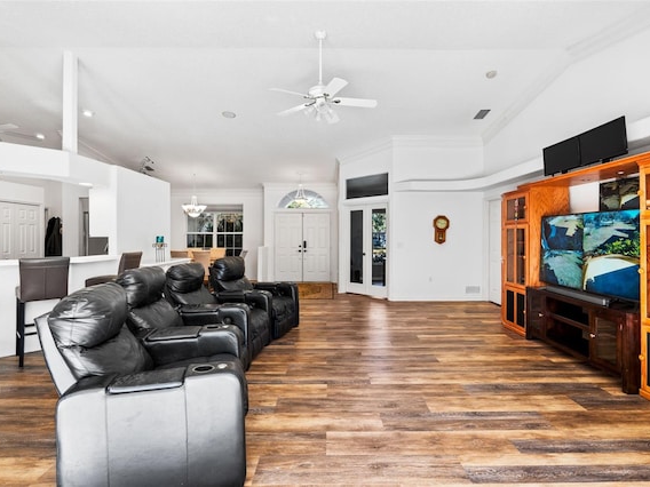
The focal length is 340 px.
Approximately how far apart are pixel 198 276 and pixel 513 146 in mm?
5402

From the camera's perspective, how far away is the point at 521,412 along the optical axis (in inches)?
98.3

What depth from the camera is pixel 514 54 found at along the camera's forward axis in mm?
4451

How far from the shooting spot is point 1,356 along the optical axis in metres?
3.83

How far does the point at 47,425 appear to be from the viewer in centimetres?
243

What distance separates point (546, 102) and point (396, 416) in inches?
193

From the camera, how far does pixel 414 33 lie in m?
4.05

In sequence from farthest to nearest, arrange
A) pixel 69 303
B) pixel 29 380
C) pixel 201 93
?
pixel 201 93 > pixel 29 380 > pixel 69 303

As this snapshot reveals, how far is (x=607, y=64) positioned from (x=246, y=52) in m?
4.37

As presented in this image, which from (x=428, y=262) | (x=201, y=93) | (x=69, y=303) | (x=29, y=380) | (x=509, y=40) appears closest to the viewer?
(x=69, y=303)

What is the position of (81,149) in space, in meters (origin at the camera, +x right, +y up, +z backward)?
(-5.68, 2.21, -8.24)

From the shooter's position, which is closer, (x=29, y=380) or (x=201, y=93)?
(x=29, y=380)

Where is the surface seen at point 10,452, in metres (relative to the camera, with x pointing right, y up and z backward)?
(-1.89, -1.26, -2.13)

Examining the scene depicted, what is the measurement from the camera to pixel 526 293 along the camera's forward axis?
14.2 feet

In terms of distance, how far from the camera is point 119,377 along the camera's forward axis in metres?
1.80

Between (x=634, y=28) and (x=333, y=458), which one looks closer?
(x=333, y=458)

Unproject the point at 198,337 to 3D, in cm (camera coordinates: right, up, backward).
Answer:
(-94, -70, -260)

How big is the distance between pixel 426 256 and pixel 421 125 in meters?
2.61

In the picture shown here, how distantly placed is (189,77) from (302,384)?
4788mm

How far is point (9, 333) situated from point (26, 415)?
1891 millimetres

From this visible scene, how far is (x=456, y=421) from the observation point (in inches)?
94.3

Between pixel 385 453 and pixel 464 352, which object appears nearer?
pixel 385 453

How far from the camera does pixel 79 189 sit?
8.44 m
